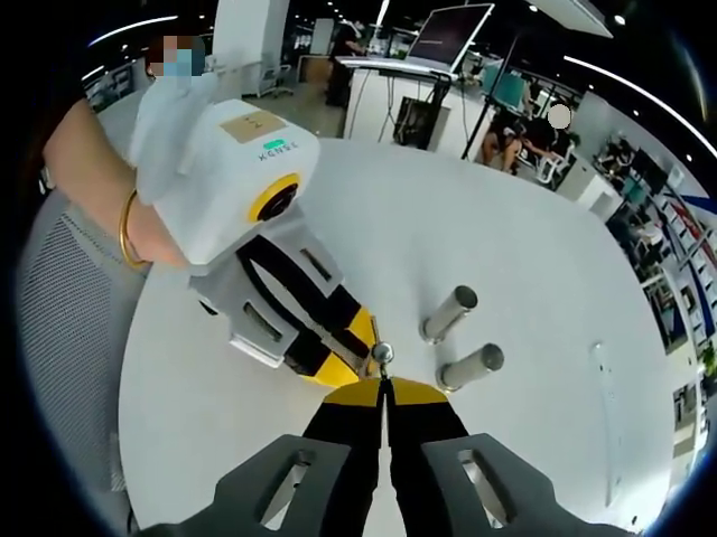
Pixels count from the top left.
1. How much is the distance from pixel (499, 352) to pixel (351, 191)? Report lengths in cm. Return JSON.
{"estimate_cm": 26.0}
2. Identify the one closer to the camera: pixel (413, 237) or pixel (350, 320). Return JSON.
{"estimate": "pixel (350, 320)"}
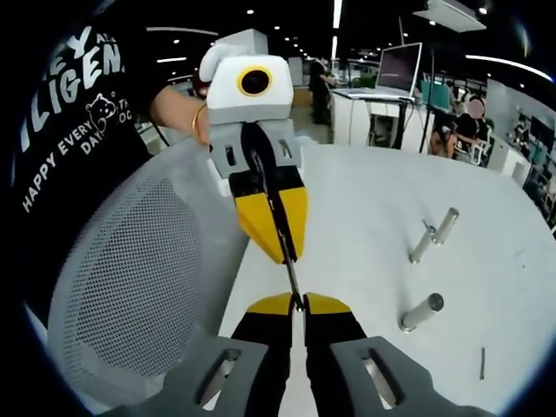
3. How much is the distance from pixel (351, 166) to pixel (392, 241)? Report lengths in cm. Return JSON.
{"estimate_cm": 23.7}
4. Identify the one closer to the camera: pixel (431, 279) or pixel (221, 162). Return JSON.
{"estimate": "pixel (221, 162)"}
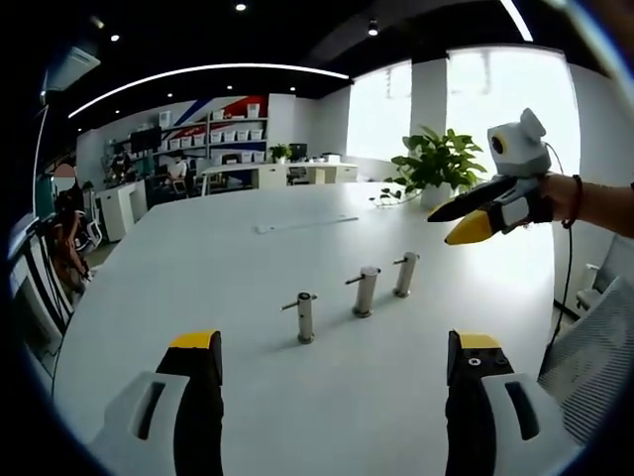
5. How much is the distance from pixel (186, 142) to pixel (341, 102)? Report lengths in cm. Return JSON.
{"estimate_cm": 380.0}
6. Identify the one closer to the camera: pixel (264, 147) or pixel (356, 406). Return JSON.
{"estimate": "pixel (356, 406)"}
